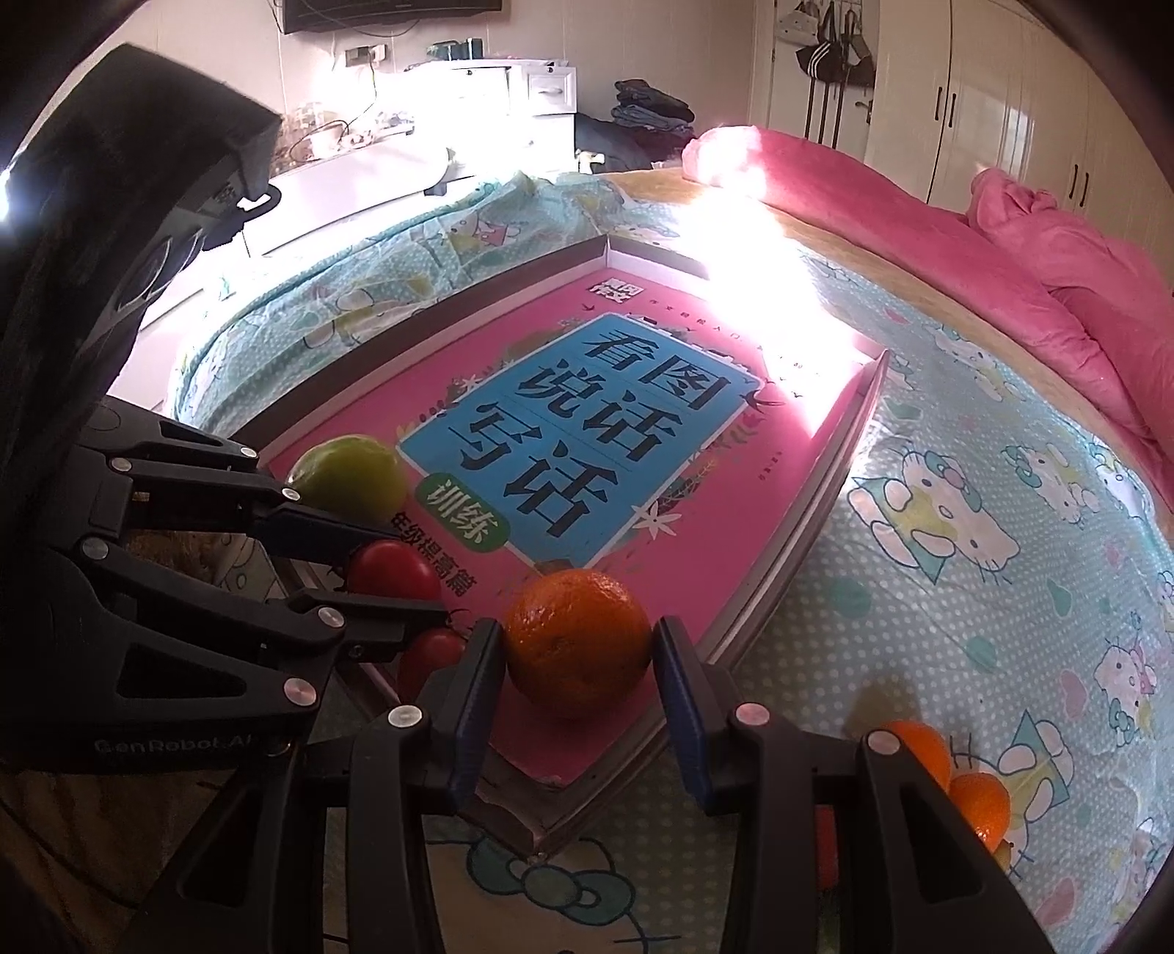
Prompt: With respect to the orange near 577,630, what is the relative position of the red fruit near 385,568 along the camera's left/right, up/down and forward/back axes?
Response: 0.061 m left, 0.011 m up and 0.025 m forward

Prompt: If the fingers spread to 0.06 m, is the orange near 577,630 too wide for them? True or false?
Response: false

